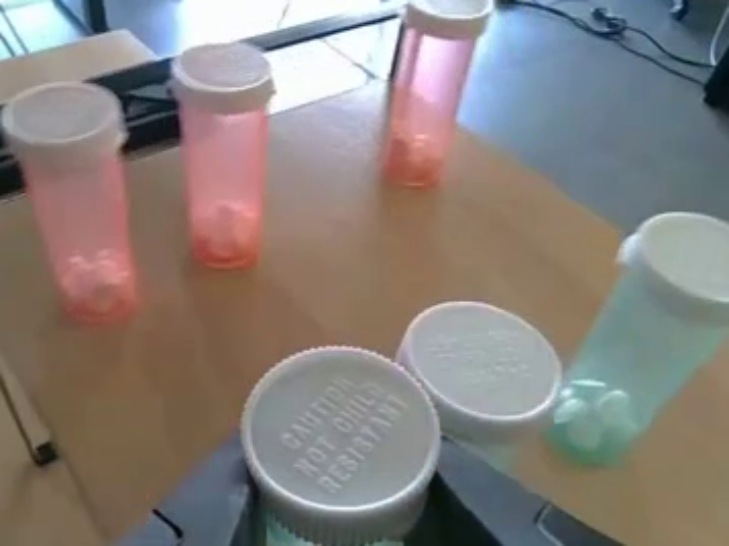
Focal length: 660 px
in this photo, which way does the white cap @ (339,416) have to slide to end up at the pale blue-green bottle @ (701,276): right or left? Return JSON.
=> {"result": "right"}
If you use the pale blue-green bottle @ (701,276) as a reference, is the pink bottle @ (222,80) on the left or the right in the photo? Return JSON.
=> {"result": "left"}
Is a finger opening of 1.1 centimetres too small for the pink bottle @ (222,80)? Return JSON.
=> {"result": true}
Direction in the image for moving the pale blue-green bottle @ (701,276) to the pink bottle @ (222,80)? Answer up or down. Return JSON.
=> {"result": "up"}
